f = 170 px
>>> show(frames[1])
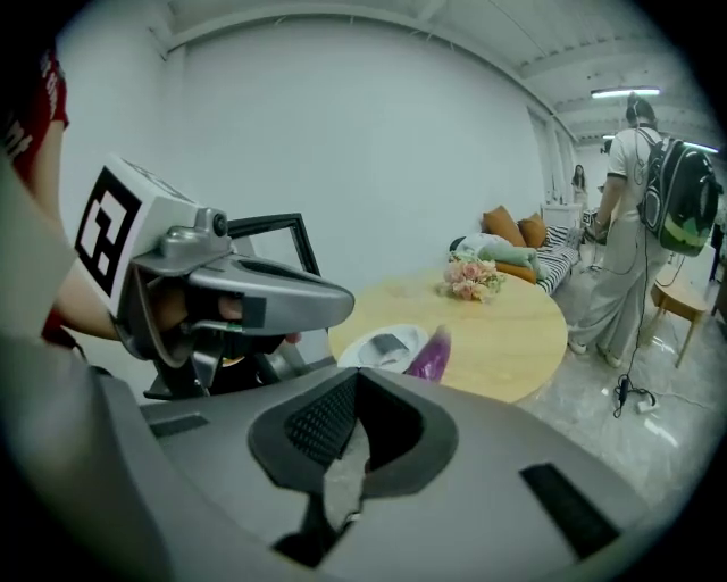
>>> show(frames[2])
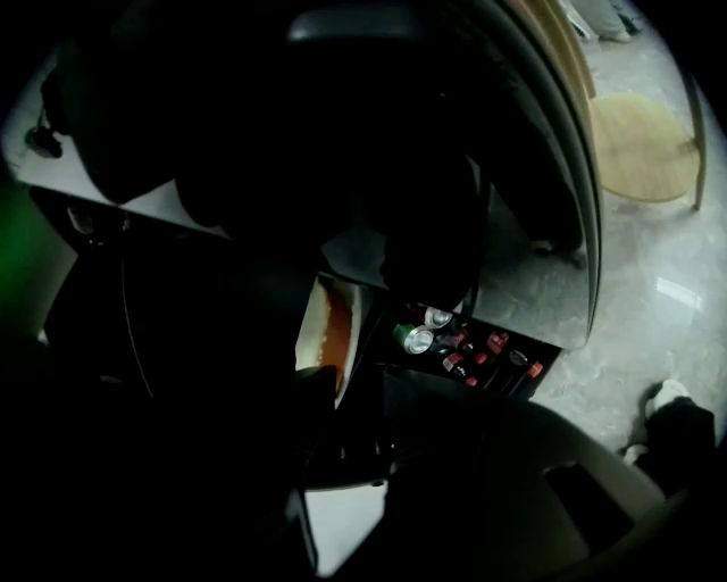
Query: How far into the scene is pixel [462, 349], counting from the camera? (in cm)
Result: Maybe 38.9 cm.
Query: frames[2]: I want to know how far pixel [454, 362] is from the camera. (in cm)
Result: Approximately 38.9 cm.
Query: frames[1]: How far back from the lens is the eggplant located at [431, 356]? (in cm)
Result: It's roughly 23.6 cm from the lens.
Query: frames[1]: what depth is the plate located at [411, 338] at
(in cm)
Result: About 32.2 cm from the camera.
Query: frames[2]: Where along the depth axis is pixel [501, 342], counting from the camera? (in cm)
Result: Pixel [501, 342] sits about 29.9 cm away.
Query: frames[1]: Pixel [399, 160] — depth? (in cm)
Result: I'd say 97.1 cm.
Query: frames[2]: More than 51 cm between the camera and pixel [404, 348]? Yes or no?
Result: no
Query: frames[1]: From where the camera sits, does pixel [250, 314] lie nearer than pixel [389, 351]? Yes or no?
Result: yes
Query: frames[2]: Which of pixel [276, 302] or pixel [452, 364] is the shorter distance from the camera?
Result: Going with pixel [276, 302].
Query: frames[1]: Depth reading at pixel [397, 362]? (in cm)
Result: Depth: 27.3 cm.
